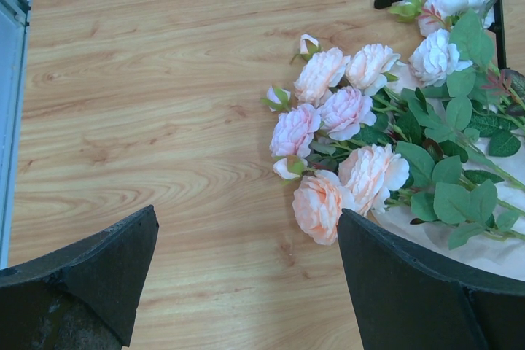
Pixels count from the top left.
| required lateral move for the paper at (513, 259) | right |
| L/R of the crinkled pink bouquet w.r.t. gripper | right |
| forward reach from the gripper tips to the paper (m) | 0.059 |
| the crinkled pink bouquet along-axis offset from fingertips (m) | 0.167 |
